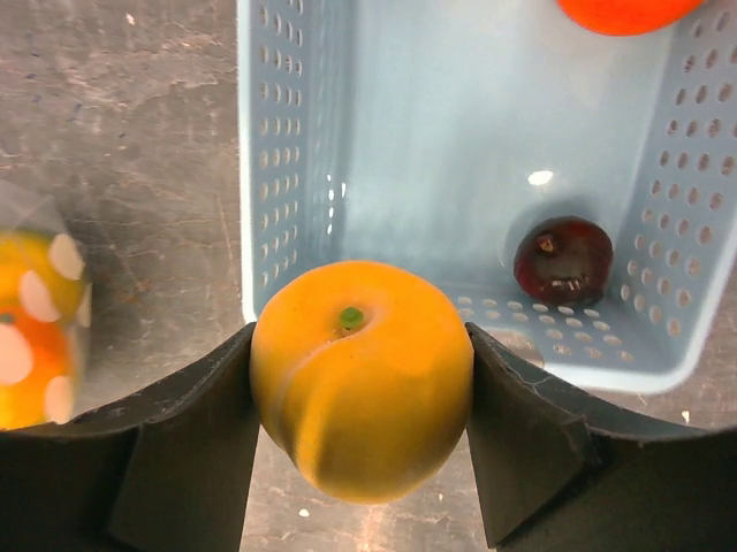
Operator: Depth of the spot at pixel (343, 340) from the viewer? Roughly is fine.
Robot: 105 mm
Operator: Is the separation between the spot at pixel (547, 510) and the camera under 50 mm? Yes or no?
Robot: no
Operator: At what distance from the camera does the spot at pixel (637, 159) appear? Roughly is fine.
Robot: 250 mm
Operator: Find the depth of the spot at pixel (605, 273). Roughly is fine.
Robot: 233 mm
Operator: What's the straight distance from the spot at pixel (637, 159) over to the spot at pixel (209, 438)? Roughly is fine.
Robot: 262 mm
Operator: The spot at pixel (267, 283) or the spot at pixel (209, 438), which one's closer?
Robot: the spot at pixel (209, 438)
